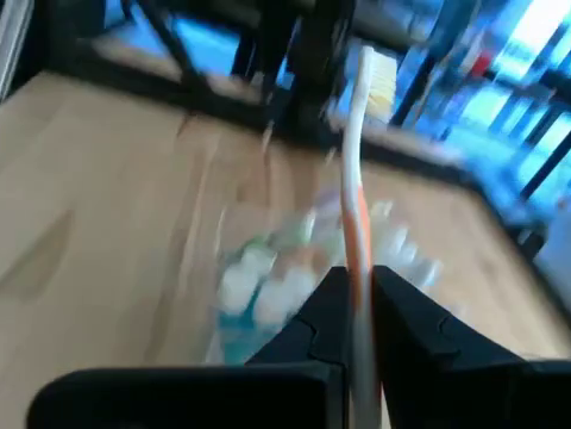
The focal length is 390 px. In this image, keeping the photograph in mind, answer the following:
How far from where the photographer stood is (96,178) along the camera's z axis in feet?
1.386

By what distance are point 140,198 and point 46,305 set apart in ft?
0.478

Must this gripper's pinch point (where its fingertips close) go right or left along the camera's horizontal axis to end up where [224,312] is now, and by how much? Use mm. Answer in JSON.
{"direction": "left", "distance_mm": 61}

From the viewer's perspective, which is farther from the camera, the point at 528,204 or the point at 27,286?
the point at 528,204

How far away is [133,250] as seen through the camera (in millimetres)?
367

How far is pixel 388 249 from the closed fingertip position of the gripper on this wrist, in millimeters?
124

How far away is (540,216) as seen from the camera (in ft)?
9.566

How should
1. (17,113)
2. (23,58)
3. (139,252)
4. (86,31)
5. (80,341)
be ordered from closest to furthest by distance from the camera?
1. (80,341)
2. (139,252)
3. (17,113)
4. (23,58)
5. (86,31)

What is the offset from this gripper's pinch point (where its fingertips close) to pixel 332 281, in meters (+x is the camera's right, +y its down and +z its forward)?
(-0.011, -0.002, -0.015)

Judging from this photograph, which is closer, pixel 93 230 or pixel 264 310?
pixel 264 310

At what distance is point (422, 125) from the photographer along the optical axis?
134.48 inches

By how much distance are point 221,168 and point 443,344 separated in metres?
0.467

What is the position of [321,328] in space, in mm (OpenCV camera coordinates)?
(7, 20, 68)

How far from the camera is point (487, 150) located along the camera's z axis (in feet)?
11.396

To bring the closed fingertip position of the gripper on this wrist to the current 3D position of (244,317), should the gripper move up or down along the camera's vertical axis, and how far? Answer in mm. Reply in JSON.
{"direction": "down", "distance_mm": 48}

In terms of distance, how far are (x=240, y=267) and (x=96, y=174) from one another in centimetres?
24.8

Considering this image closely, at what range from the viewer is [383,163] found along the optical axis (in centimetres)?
66.0

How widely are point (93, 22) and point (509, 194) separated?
10.747 feet

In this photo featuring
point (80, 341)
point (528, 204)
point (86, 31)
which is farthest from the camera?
point (528, 204)

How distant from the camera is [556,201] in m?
3.274

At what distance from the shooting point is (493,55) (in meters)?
2.068

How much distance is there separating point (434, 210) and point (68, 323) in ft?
1.687

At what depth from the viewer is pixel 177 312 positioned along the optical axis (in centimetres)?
33.1

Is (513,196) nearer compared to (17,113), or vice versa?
(17,113)

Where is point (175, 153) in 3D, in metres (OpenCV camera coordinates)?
(-0.136, -0.077, 0.500)

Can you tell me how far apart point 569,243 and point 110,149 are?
327.3 cm

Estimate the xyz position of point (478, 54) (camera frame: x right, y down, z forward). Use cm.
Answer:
(108.3, -89.9, 203.9)
